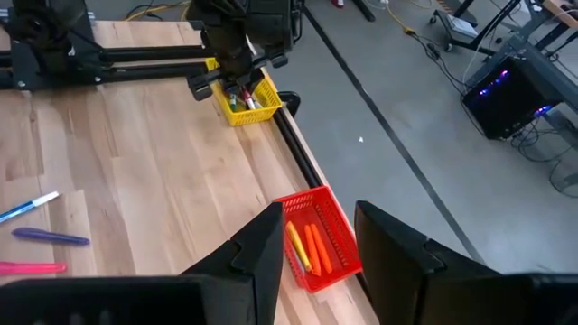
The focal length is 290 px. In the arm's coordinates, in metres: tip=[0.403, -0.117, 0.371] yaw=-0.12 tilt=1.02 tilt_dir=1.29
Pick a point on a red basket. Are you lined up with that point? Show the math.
Red basket: at (310, 207)
Going straight down, the gripper lands: below the image
Gap right in the image ≈ 0.118 m
Gap up in the image ≈ 0.208 m
Image right, in the arm's axes = (cos(yaw), sin(yaw)) = (cos(-0.12), sin(-0.12)) = (0.993, -0.120)
Image up, in the arm's axes = (-sin(yaw), cos(yaw)) = (0.120, 0.993)
Move = gap right · image right + gap up · image up = 0.118 · (0.993, -0.120) + 0.208 · (0.120, 0.993) = (0.142, 0.192) m
Goal = tip + move = (0.403, -0.117) + (0.142, 0.192) = (0.545, 0.075) m
Length of the move = √(0.142² + 0.192²) = 0.239 m
Lined up (within 0.02 m)? 0.239 ≥ 0.02, so no
